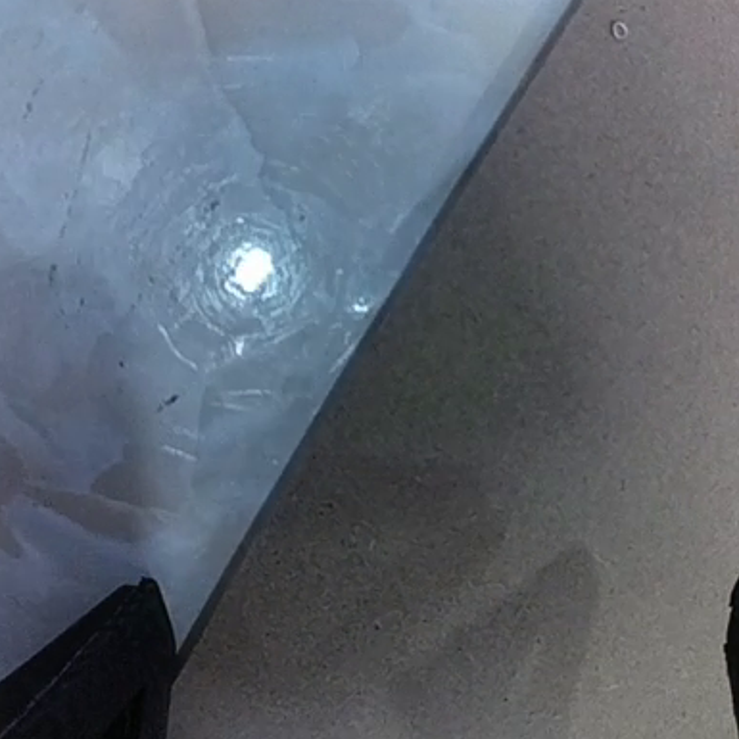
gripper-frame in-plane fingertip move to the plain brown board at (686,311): right 2.1 inches, up 0.8 inches
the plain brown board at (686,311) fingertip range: 3.4 inches
